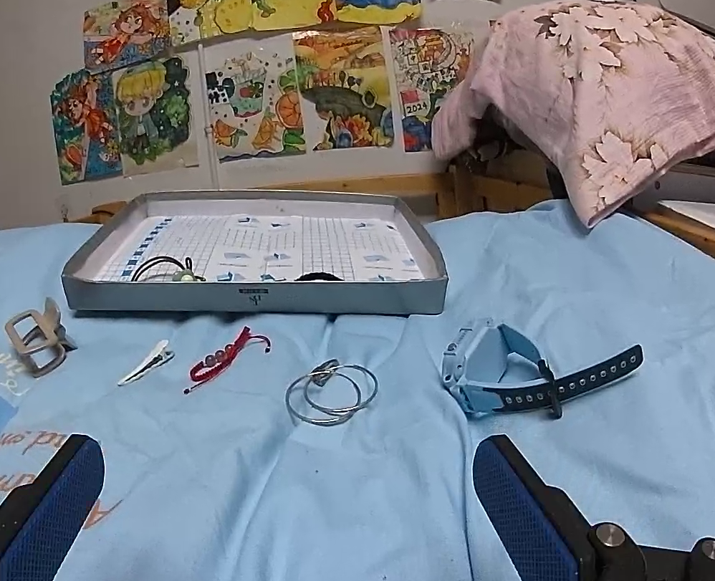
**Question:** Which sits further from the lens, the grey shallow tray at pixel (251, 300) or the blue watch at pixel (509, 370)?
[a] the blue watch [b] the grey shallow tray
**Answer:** b

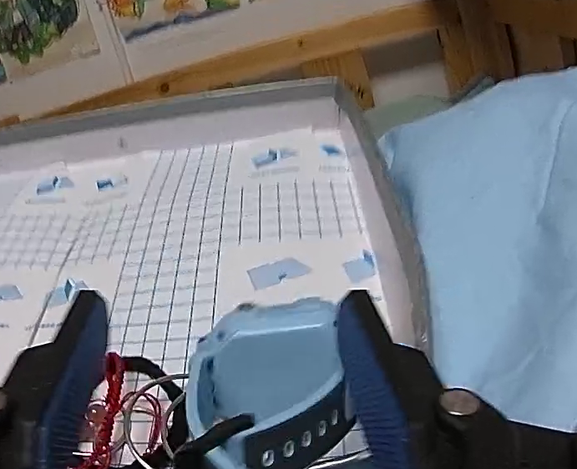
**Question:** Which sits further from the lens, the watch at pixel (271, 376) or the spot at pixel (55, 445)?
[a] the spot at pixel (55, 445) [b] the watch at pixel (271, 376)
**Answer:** b

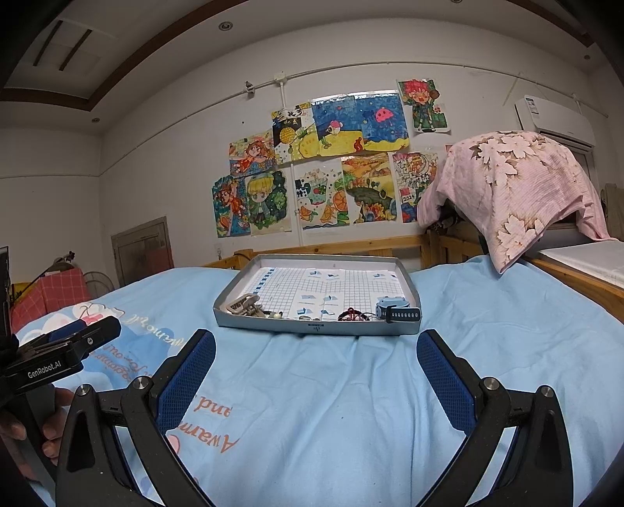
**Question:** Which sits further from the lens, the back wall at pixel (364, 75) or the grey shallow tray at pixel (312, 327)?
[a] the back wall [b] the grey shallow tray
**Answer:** a

